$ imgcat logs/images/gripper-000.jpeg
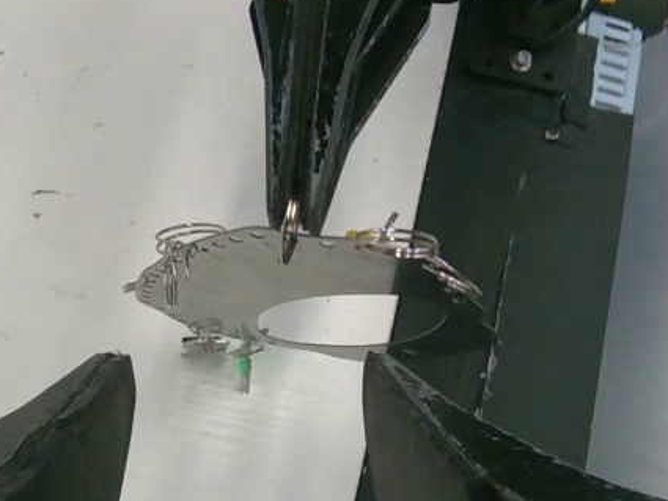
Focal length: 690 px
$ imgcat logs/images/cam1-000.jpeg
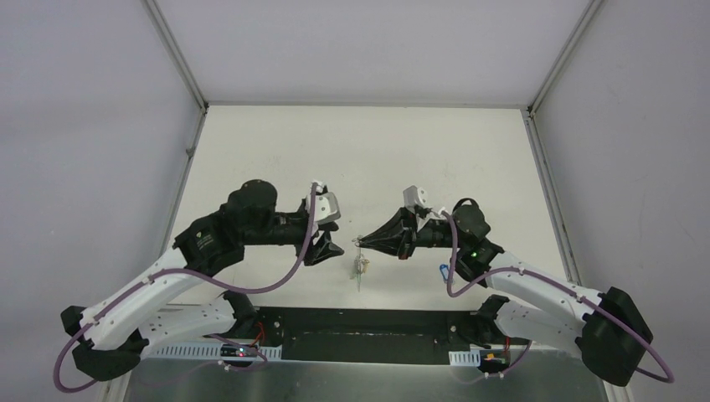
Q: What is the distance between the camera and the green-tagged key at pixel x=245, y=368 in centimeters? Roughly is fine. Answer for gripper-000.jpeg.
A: 40
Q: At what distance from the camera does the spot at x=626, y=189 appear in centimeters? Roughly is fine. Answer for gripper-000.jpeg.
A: 47
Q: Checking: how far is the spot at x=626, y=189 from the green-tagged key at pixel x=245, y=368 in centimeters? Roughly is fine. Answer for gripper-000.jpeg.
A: 27
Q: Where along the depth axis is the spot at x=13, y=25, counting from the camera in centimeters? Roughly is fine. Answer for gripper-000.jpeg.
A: 45
